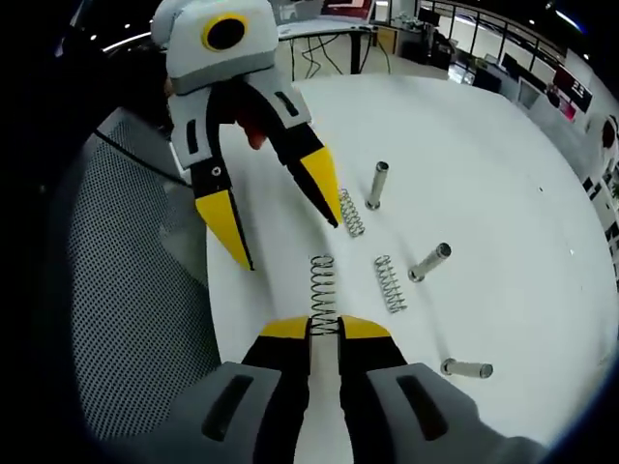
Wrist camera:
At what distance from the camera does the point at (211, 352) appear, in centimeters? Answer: 17.3 cm
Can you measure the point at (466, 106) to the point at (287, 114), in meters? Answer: 0.552 m
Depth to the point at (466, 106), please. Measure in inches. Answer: 14.4 in
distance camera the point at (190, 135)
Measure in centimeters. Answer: 10.3 cm
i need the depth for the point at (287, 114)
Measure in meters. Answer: 0.122 m
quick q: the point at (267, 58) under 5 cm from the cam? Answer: no
